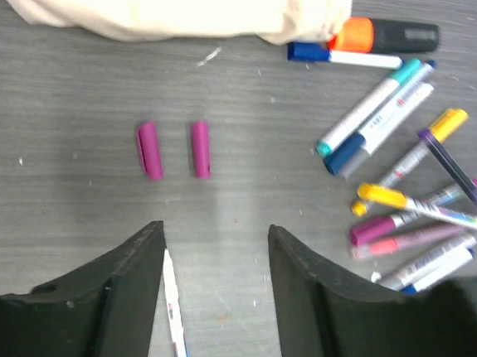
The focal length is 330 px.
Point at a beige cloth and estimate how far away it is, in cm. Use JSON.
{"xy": [178, 14], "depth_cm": 21.4}
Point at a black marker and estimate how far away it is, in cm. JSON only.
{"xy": [394, 34], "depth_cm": 27.0}
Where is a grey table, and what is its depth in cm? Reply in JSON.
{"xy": [54, 84], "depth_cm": 23.2}
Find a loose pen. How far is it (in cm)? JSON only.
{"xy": [174, 316], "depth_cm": 25.6}
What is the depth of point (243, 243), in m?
0.267
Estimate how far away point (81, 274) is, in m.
0.085
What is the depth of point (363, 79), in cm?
28.3
